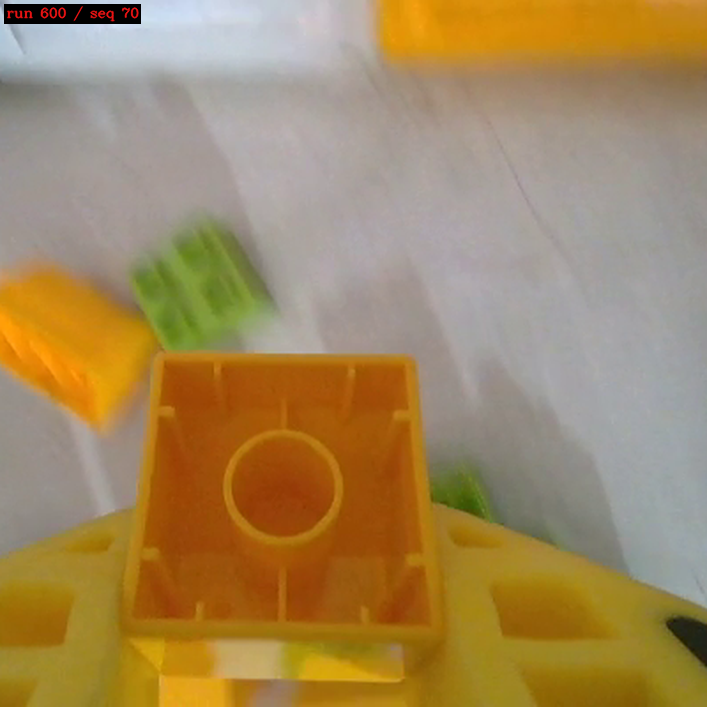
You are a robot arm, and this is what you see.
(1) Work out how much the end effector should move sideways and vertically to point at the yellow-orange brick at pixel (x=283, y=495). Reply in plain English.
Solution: Adjust 0.0 cm to the right and 1.1 cm up.
